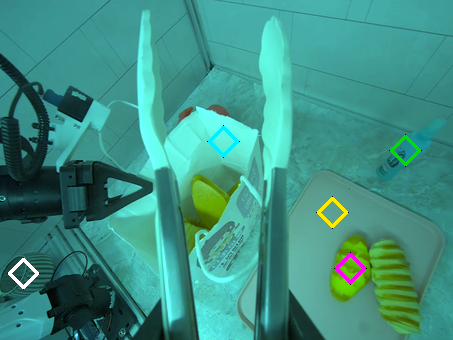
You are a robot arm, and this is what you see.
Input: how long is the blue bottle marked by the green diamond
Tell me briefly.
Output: 6.4 in or so.
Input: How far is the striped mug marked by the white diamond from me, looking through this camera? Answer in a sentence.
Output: It's roughly 20.4 in from the lens.
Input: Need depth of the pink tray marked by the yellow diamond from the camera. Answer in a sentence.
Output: I'd estimate 17.5 in.
